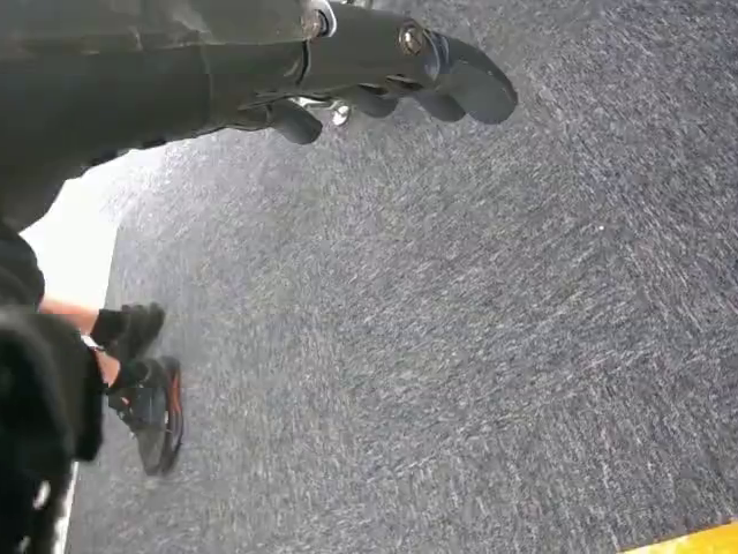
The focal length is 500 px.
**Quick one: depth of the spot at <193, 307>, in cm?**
roughly 114.4cm

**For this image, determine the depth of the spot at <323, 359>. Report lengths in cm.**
roughly 78.7cm

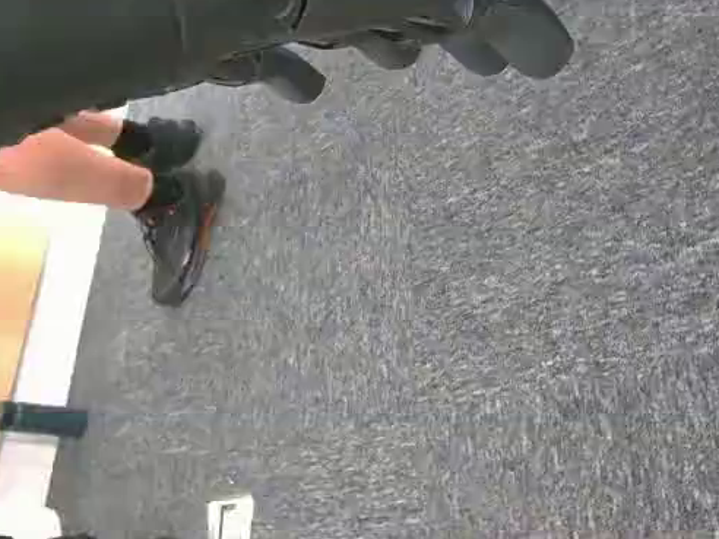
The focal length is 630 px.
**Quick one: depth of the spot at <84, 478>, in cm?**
roughly 128.8cm

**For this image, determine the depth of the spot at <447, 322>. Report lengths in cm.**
roughly 67.2cm

